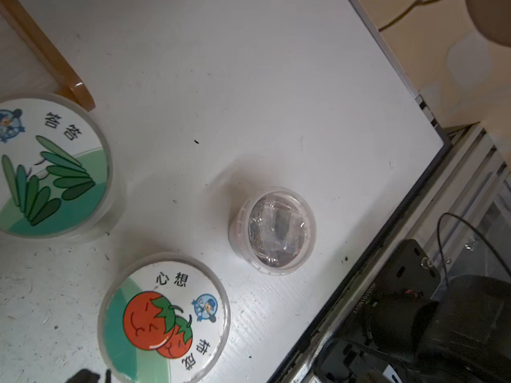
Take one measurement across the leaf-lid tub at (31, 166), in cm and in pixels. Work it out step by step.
Actual size ≈ 7.7 cm
Edges: (24, 96), (39, 238)
Size in the image = sqrt((39 - 24)^2 + (238 - 96)^2) = 143 px
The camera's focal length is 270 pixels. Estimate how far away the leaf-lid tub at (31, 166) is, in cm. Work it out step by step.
Distance = focal length * actual size / size in the image = 270 * 7.7 / 143 = 14.5 cm
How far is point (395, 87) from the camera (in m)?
0.350
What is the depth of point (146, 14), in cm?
26.1
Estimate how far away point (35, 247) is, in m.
0.225
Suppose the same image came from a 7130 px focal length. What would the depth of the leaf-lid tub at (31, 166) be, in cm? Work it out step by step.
Distance = focal length * actual size / size in the image = 7130 * 7.7 / 143 = 383.9 cm
